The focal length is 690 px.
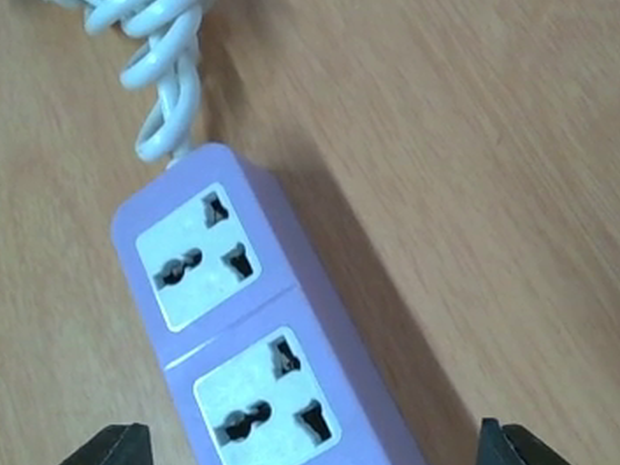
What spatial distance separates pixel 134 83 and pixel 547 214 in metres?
0.140

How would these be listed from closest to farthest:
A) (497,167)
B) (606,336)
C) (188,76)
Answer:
1. (606,336)
2. (497,167)
3. (188,76)

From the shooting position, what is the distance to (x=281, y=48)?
0.809 ft

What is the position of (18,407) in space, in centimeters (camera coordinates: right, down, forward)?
(-10.7, 6.5, 25.5)

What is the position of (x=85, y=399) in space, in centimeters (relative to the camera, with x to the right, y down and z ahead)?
(-7.9, 5.9, 24.4)

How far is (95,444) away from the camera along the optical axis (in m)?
0.084

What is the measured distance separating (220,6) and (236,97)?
41 mm

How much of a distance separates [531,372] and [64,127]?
0.202 metres

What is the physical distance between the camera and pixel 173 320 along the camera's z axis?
0.657 feet

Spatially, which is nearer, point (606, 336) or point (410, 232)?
point (606, 336)

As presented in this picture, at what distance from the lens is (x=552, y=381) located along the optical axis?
18.5 centimetres

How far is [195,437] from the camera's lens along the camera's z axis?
189mm

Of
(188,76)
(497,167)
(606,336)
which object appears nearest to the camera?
(606,336)

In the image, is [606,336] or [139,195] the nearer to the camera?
[606,336]

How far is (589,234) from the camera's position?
19.1 cm

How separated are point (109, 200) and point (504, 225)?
0.146 m

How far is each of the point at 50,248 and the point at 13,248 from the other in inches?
0.76

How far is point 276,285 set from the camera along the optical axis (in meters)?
0.190

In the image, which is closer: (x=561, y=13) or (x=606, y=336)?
(x=606, y=336)

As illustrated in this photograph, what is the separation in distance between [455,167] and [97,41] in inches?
6.42

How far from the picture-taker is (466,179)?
20.8 cm

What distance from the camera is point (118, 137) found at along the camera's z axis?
26.7 cm

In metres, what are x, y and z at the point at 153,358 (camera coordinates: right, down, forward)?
(-0.053, 0.043, 0.237)
